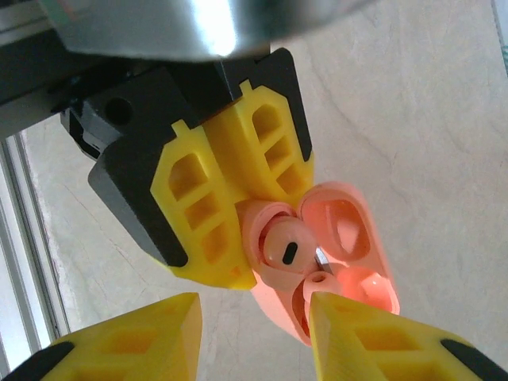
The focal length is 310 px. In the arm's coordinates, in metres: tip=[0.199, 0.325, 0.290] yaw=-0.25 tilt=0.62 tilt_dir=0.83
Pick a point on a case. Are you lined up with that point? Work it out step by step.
Case: at (349, 230)
Going straight down, the gripper lands at: (244, 300)
Gap right in the image: about 0.032 m
Gap up in the image: about 0.023 m
Image right, in the arm's axes = (cos(yaw), sin(yaw)) = (cos(-0.25), sin(-0.25)) = (0.969, -0.247)
Image up, in the arm's axes = (-sin(yaw), cos(yaw)) = (0.247, 0.969)
Move = gap right * image right + gap up * image up = 0.032 * (0.969, -0.247) + 0.023 * (0.247, 0.969) = (0.037, 0.014) m
New position = tip + move = (0.199, 0.325) + (0.037, 0.014) = (0.236, 0.339) m
Distance to move = sqrt(0.037^2 + 0.014^2) = 0.040 m
Lined up (within 0.02 m)? 0.040 >= 0.02, so no
